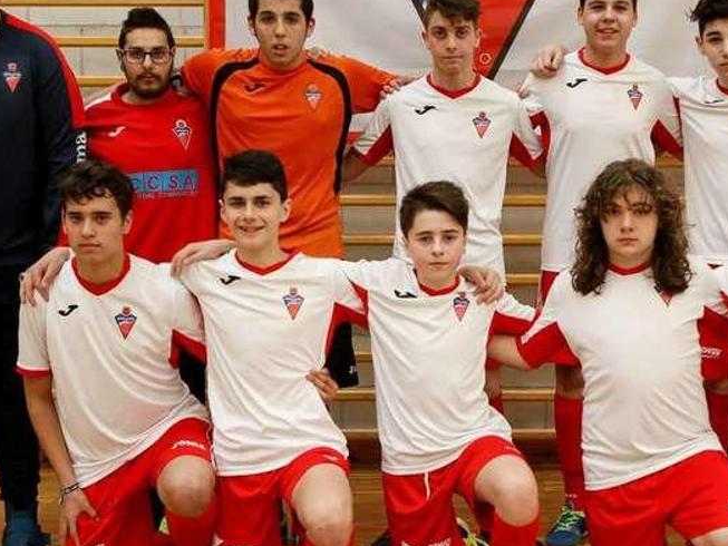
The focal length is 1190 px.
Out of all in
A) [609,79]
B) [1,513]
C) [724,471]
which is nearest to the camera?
[724,471]

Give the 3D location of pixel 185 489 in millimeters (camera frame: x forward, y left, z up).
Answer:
(2961, 431, -528)

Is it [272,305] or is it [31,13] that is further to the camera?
[31,13]

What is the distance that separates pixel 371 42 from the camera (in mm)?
4420

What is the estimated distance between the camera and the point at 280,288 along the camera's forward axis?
3091mm

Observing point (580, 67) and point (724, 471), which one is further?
point (580, 67)

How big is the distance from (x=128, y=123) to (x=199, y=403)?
951 mm

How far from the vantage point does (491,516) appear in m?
3.05

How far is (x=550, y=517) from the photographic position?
12.9ft

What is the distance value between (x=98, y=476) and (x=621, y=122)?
5.83 feet

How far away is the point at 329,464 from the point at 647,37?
2.20 meters

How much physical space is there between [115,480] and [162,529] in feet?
1.21

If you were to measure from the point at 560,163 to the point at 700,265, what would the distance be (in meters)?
0.67

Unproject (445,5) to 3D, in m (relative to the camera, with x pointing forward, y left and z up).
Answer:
(3.45, -0.24, 0.78)

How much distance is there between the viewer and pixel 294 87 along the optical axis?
3605 millimetres

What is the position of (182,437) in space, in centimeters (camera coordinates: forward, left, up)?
(312, 46, -42)

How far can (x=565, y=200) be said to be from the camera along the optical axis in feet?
11.6

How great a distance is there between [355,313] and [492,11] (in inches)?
68.0

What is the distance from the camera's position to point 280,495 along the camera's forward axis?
2985mm

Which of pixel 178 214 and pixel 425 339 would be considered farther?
pixel 178 214

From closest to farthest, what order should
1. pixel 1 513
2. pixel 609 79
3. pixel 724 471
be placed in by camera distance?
pixel 724 471
pixel 609 79
pixel 1 513

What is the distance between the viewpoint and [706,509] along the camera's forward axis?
2.77m

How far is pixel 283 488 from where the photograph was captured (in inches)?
116
